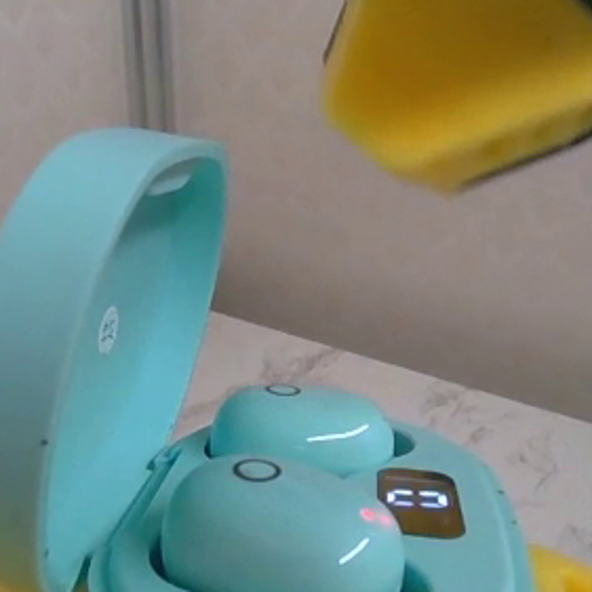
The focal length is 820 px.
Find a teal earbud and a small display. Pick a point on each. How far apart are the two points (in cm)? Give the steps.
Teal earbud: at (289, 538), depth: about 6.4 cm
Small display: at (420, 496), depth: about 8.3 cm
Offset across the image: about 1.3 cm
Depth offset = 8.3 - 6.4 = 1.9 cm
Distance = sqrt(offset across the image^2 + depth offset^2) = sqrt(1.3^2 + 1.9^2) = 2.3 cm
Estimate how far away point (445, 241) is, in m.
0.774
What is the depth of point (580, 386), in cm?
76.9
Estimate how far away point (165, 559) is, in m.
0.069
